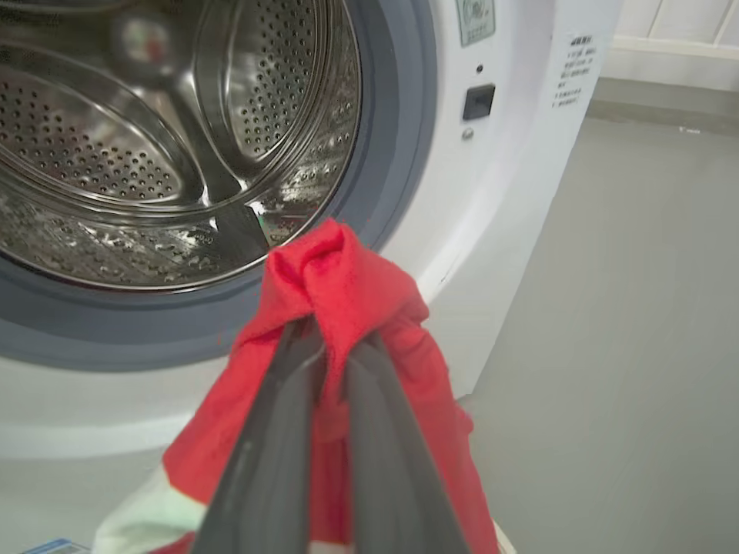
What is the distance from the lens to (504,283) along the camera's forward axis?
16.65 inches

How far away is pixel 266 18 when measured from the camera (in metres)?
0.51

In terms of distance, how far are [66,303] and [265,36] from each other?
1.490 feet

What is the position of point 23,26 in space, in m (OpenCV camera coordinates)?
(-0.398, -0.289, 0.382)

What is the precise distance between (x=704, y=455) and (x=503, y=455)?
0.29 meters

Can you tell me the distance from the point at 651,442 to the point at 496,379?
0.752ft

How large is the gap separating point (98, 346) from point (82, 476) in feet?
0.50

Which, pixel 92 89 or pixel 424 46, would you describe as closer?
pixel 424 46

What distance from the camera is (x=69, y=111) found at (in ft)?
1.51

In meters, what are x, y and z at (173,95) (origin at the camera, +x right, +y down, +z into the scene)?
(-0.275, -0.255, 0.502)

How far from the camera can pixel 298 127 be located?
2.027 ft

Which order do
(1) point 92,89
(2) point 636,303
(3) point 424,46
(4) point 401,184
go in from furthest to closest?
(2) point 636,303, (1) point 92,89, (4) point 401,184, (3) point 424,46

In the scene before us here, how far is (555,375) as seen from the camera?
66.5cm

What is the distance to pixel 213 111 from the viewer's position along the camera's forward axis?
54.7 centimetres

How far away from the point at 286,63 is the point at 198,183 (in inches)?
9.31

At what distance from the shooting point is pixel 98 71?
43.7cm

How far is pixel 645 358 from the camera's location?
2.254ft

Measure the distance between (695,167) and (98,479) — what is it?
1536 millimetres

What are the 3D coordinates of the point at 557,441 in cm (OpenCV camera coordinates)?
(27.8, 24.4, 58.7)

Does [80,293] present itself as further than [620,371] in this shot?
No

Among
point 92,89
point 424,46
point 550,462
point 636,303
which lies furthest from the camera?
point 636,303

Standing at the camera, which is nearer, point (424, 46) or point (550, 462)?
point (424, 46)

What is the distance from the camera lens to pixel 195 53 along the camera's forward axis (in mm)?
488
